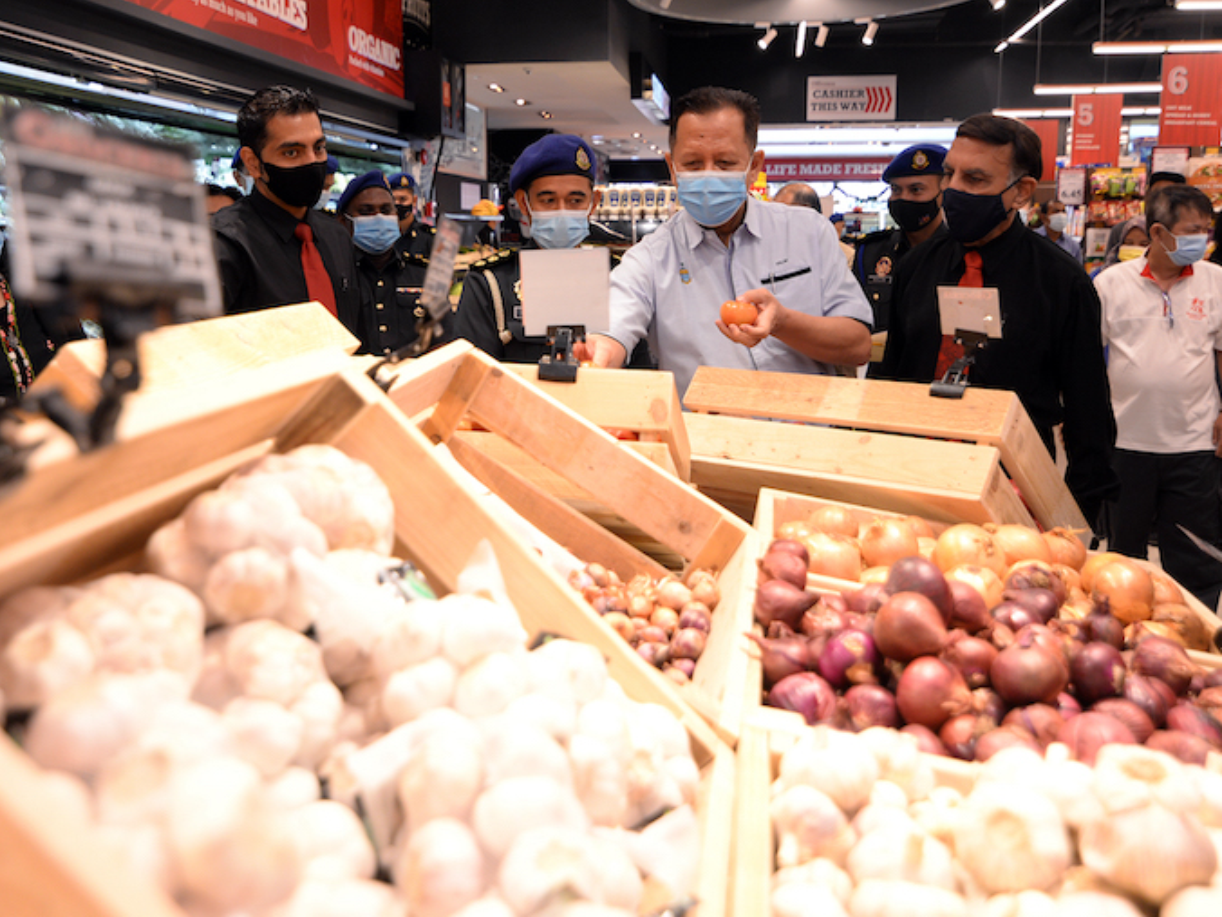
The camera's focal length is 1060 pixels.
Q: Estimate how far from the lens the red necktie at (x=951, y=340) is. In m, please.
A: around 1.88 m
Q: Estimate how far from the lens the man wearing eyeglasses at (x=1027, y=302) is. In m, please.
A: around 1.89 m
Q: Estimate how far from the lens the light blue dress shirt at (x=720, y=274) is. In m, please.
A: around 1.96 m
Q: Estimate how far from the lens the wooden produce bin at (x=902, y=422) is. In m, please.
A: around 1.51 m
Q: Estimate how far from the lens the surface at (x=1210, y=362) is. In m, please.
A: around 2.72 m
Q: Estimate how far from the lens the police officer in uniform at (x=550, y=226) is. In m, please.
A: around 2.05 m
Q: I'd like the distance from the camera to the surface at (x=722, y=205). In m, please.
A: around 1.89 m
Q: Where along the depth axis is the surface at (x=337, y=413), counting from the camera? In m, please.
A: around 0.90 m
